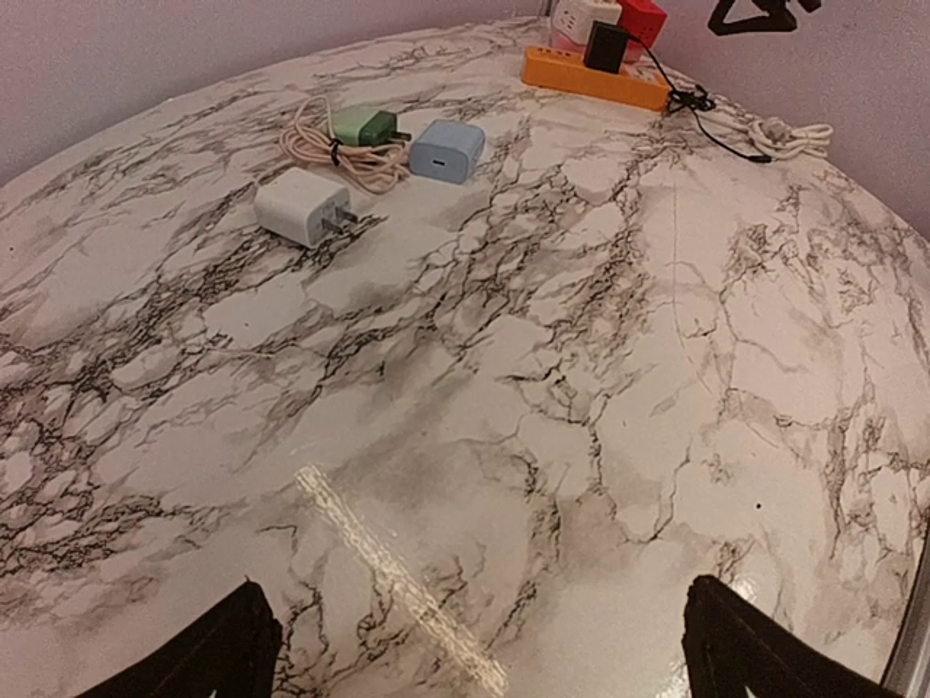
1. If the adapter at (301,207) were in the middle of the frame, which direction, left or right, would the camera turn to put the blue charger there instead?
right
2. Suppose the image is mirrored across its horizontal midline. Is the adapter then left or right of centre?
left
